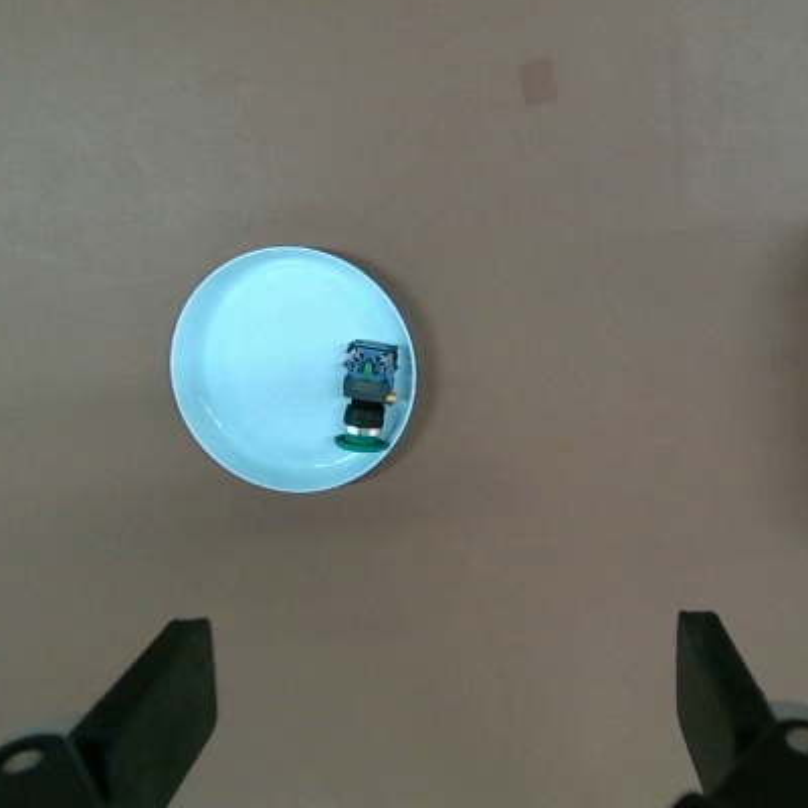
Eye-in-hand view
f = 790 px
**Question:** Before the grasp: does the blue plate fit within a 30 cm grip aperture?
A: No
B: Yes
**Answer:** B

**Question:** Along the viewing direction, how far away is the blue plate?
A: 60.0 cm
B: 11.8 cm
C: 34.9 cm
D: 20.3 cm
**Answer:** A

